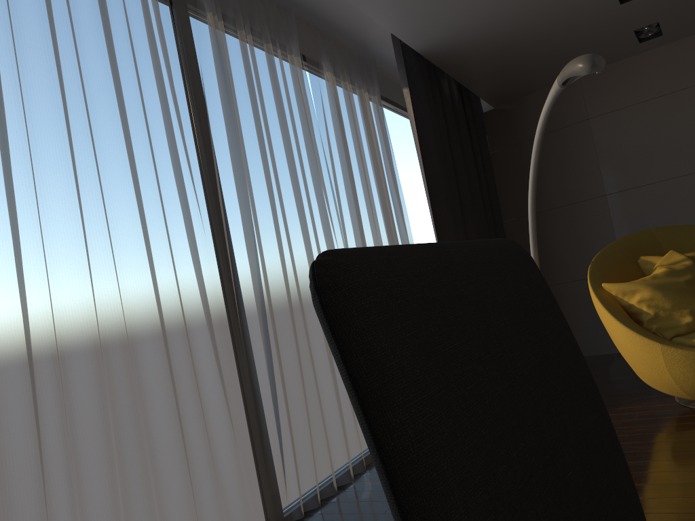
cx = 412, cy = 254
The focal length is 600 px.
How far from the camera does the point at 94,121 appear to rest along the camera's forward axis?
2170mm

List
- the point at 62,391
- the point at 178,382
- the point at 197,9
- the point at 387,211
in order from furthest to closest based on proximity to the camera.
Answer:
the point at 387,211 → the point at 197,9 → the point at 178,382 → the point at 62,391

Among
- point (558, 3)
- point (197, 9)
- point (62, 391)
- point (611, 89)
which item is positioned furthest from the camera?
point (611, 89)

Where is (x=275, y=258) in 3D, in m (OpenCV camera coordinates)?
(-0.67, 0.02, 2.92)

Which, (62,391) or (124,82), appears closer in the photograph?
(62,391)

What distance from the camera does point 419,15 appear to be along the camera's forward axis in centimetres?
352

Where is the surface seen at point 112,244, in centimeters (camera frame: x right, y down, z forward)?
(-107, -4, 213)

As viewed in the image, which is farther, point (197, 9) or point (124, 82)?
point (197, 9)

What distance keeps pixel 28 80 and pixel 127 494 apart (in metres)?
1.40

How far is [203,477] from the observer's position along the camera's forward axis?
2242mm

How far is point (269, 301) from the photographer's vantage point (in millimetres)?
2806

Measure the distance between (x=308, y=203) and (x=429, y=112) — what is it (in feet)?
4.71

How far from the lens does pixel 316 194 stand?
3400mm

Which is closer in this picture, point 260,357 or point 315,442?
point 260,357

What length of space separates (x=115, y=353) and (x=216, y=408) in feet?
1.64

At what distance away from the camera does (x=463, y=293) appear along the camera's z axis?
44cm

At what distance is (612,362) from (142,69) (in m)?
4.07

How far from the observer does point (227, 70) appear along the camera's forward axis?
2818 millimetres

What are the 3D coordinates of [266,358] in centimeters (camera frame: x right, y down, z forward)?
(-66, 46, 267)

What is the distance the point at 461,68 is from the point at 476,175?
0.97m

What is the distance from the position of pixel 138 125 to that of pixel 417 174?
3131 mm

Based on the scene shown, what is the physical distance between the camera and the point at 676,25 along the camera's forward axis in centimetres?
458

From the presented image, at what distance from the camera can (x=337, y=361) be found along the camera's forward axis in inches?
13.1
